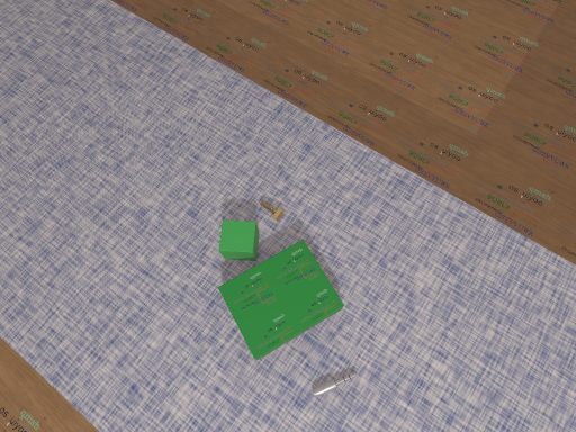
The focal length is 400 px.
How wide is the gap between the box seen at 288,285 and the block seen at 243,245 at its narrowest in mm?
16
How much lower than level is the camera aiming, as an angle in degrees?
69
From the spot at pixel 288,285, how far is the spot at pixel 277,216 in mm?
110
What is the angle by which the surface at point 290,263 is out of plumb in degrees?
90
